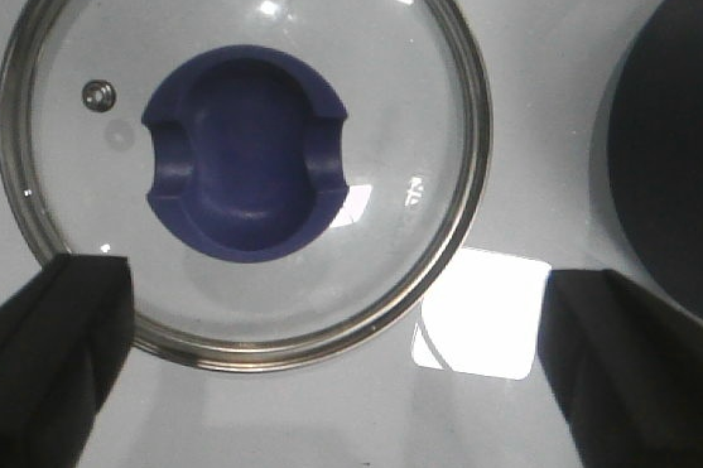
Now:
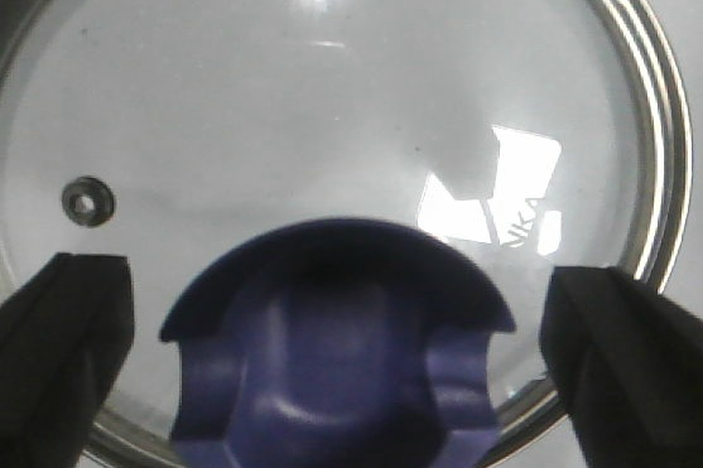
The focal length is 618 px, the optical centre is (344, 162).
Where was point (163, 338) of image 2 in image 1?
[143, 122]
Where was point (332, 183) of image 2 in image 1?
hidden
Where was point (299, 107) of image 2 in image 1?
hidden
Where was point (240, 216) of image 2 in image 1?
hidden
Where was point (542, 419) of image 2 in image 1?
[423, 288]
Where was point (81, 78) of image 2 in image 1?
[96, 35]
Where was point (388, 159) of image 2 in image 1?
hidden
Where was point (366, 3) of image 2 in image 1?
out of view
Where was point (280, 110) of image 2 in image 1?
hidden
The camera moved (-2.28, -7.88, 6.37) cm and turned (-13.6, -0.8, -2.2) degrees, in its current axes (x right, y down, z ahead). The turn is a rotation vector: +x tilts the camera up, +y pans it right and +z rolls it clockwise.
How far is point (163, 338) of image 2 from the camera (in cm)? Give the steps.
Match in image 1: (143, 122)
Lens distortion: small
Corrected for the turn = (143, 122) rotated by (13.6, 0.8, 2.2) degrees = (148, -38)
Shift in y = -38 - 338 = -376 px
Pixels from centre = -38 - 162 = -200 px
Depth = (focal length * move down - pixels from centre * move ahead) / shift = (618 * (-7.88) - (-200) * 6.37) / (-376) = (-4869.84 - (-1274)) / (-376) = -3595.84 / (-376) = 9.6 cm
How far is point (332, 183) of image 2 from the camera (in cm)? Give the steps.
Match in image 1: hidden, so can't triangulate
Estimated depth ~ 15.2 cm
